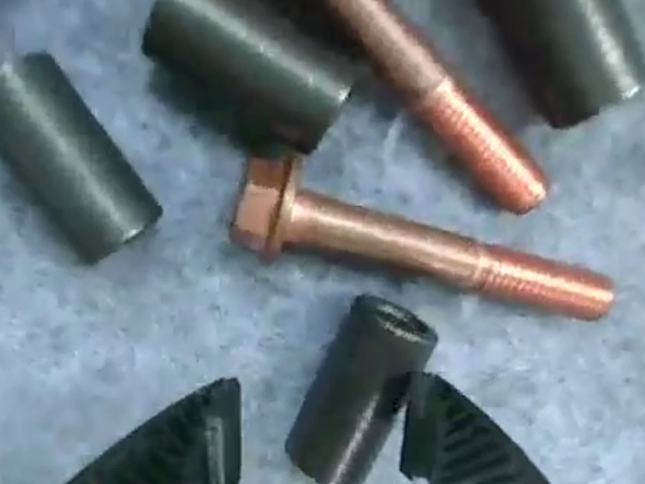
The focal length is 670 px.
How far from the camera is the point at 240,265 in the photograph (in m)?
0.132

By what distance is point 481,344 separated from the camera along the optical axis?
136mm

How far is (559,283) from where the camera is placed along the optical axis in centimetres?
12.6

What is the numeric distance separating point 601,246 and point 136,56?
9.6 centimetres

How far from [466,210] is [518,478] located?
0.170 feet

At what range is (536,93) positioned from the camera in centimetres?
11.7

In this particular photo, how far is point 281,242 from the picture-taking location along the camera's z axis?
0.118m

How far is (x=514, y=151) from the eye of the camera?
0.400ft

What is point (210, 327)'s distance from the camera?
0.135 metres

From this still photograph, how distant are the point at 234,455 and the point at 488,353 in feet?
0.182

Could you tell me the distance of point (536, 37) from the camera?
0.360 ft

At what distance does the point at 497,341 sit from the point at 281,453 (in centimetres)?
5.1

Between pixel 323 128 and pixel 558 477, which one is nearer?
pixel 323 128

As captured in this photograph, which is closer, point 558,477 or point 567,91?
point 567,91

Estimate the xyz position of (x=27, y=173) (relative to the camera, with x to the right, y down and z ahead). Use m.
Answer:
(-0.053, -0.012, 0.120)

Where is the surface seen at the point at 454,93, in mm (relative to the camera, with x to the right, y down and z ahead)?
(23, -25, 118)

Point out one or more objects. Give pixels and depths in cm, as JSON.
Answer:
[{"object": "sleeves", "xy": [65, 160], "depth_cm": 11.8}, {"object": "black sleeve", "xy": [355, 388], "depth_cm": 12.4}, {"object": "bolts", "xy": [419, 239], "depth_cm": 12.2}]
